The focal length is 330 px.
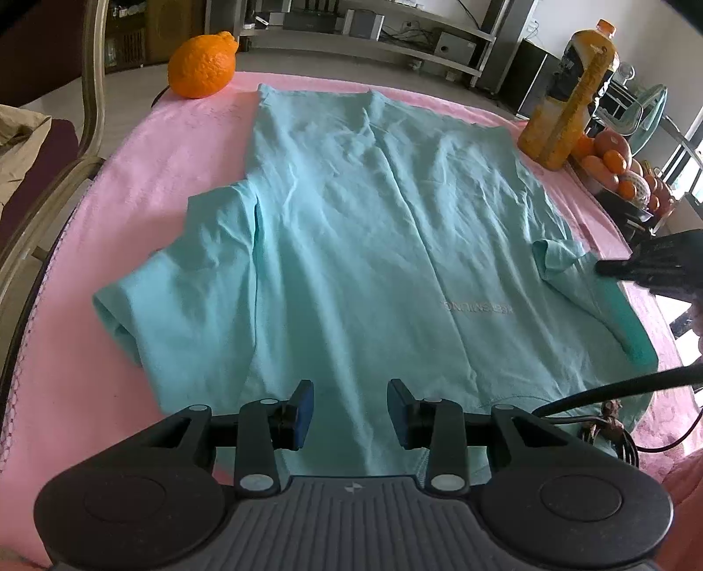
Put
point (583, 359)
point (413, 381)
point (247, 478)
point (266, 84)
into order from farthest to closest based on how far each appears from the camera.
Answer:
point (266, 84), point (583, 359), point (413, 381), point (247, 478)

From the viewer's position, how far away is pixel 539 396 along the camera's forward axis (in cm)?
18.9

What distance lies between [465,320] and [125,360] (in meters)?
0.214

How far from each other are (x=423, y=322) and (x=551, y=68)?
2.358 metres

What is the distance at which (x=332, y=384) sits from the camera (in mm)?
167

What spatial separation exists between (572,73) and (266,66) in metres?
1.677

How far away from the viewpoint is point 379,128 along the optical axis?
335 mm

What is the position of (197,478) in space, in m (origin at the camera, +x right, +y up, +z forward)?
(-0.033, -0.035, 0.056)

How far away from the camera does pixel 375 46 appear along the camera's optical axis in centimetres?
153.3

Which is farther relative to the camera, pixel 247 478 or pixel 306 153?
pixel 306 153

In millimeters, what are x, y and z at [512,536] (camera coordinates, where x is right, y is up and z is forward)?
(27, -39, 41)

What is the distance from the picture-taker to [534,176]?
1.173 feet

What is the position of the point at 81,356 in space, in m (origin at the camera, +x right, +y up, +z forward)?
(-0.163, -0.028, 0.143)

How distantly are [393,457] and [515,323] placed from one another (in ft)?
0.441

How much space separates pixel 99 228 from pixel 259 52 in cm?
212.4

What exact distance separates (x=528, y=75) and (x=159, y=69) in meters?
2.335

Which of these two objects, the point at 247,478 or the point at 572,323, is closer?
the point at 247,478

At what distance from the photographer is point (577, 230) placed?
0.334 meters

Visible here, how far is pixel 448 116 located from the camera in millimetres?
417

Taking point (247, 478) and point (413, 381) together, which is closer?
point (247, 478)

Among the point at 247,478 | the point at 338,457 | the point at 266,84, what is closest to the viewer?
the point at 247,478

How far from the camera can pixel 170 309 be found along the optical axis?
0.157 m

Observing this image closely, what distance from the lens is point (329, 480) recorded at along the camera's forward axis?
0.199 ft
